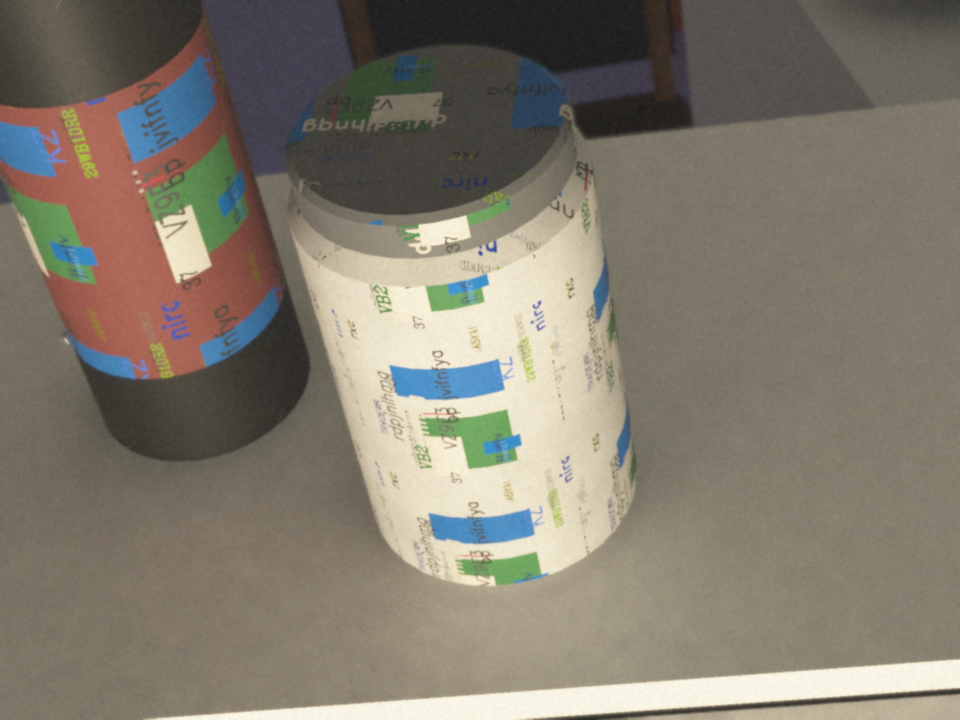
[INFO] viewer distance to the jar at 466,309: 502 mm
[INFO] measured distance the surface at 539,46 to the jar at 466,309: 2014 mm
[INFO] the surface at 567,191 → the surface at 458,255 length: 37 mm
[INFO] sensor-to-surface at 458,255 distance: 495 mm
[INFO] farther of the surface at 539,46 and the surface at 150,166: the surface at 539,46
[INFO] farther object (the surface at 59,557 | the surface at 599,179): the surface at 599,179
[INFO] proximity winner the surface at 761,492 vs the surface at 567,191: the surface at 567,191
